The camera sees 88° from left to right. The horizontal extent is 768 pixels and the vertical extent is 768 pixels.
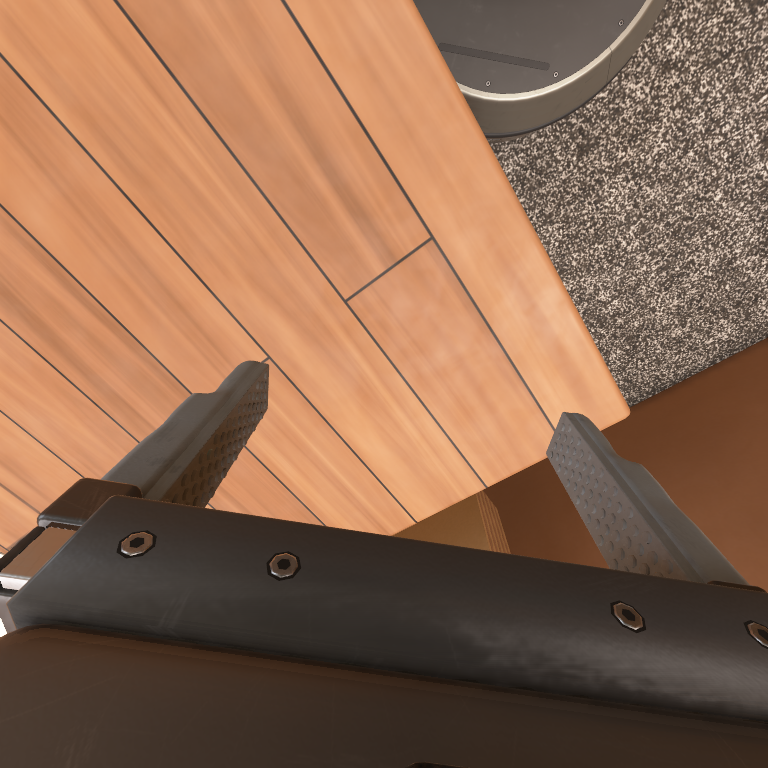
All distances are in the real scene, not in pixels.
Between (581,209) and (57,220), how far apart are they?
3.428ft

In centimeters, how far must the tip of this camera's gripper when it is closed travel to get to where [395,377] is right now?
21.9

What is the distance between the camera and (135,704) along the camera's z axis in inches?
1.52

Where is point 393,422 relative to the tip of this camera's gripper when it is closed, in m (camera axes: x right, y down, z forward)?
(-0.002, 0.028, 0.240)

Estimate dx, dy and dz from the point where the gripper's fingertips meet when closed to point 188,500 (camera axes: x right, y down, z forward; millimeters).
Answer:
(-58, 18, -58)

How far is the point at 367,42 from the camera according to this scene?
26.6 centimetres

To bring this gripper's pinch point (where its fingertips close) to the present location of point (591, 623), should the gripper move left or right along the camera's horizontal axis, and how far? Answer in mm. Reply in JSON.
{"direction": "right", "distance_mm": 18}

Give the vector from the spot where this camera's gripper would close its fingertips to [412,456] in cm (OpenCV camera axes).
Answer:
(1.8, 6.5, 25.6)

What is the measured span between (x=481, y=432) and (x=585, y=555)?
0.745m

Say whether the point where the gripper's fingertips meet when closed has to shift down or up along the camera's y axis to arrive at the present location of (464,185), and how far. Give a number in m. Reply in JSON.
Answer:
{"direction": "up", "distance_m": 0.161}

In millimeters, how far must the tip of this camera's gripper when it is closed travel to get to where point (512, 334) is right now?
228

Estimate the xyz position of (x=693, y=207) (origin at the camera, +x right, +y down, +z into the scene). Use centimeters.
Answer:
(75.8, -43.3, 96.6)

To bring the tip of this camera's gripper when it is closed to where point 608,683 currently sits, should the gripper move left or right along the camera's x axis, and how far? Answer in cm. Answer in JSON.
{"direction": "right", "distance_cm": 1.7}

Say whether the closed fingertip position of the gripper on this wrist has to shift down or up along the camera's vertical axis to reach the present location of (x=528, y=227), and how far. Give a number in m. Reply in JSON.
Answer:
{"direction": "up", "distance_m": 0.134}

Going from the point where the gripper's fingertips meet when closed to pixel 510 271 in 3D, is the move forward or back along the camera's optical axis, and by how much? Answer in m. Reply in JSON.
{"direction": "forward", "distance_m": 0.174}

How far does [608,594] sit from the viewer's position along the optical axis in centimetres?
6.0

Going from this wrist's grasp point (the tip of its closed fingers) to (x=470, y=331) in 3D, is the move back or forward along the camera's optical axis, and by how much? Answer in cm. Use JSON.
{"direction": "forward", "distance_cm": 19.7}

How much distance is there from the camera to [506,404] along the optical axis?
1.240 ft

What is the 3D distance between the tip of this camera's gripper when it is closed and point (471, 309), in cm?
21.2

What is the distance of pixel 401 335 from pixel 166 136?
0.770 ft
